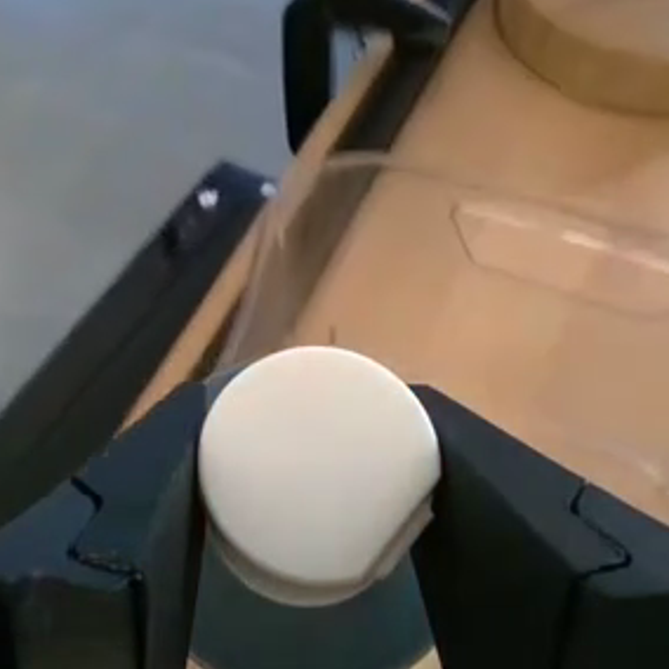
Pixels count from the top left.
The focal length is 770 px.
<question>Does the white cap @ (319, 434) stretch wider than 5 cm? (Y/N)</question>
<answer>N</answer>
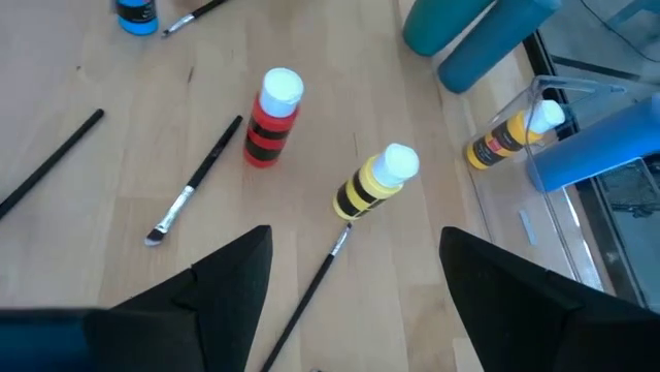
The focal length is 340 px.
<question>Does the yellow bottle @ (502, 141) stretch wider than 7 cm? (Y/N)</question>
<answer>N</answer>
